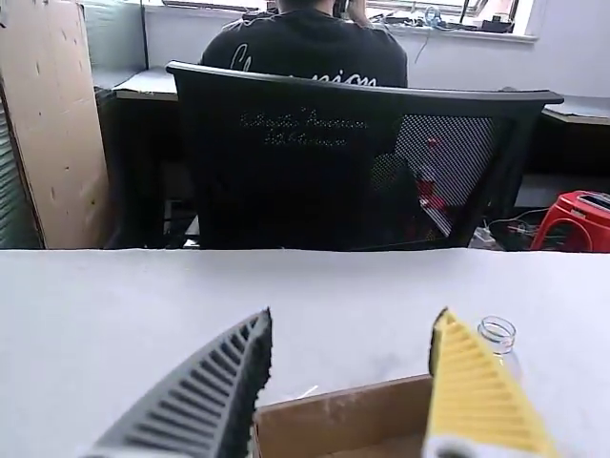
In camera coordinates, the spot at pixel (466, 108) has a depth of 50.8 centimeters.
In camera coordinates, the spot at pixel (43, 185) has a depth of 100.7 centimeters.
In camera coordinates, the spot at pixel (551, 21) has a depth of 198.4 centimeters.
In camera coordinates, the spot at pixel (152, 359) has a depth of 35.6 centimeters.
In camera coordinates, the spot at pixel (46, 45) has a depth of 97.5 centimeters.
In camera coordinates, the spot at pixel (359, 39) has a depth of 81.7 centimeters.
